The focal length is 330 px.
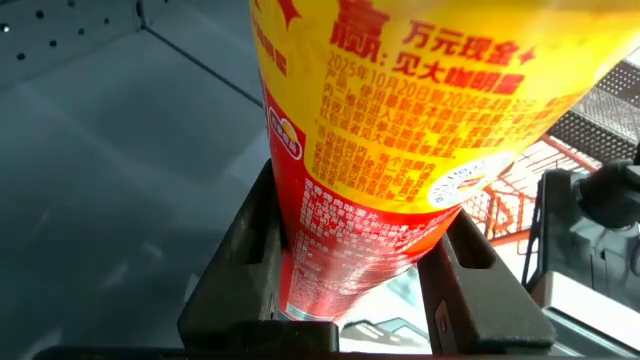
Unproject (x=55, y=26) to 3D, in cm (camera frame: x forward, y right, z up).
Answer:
(25.5, -20.2, 12.1)

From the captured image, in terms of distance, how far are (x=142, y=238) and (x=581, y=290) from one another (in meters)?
0.574

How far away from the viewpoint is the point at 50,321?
180 mm

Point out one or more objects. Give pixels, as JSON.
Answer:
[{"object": "can", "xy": [401, 119]}]

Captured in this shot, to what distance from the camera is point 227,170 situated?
10.33 inches

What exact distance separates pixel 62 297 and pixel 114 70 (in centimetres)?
18.7

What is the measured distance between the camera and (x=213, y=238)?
23.1 cm

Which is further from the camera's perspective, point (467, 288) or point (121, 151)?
point (121, 151)

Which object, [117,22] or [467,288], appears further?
[117,22]

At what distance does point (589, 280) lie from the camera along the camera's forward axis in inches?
19.74

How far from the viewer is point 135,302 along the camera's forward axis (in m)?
0.197

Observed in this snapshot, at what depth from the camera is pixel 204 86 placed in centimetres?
30.1

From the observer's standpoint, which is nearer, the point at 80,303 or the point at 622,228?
the point at 80,303

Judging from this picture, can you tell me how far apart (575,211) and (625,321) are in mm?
195

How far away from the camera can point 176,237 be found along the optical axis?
0.733ft

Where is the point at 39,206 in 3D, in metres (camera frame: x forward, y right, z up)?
(0.208, -0.175, -0.014)

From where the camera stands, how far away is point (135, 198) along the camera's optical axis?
22.9 centimetres

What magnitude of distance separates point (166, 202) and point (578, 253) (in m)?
0.619
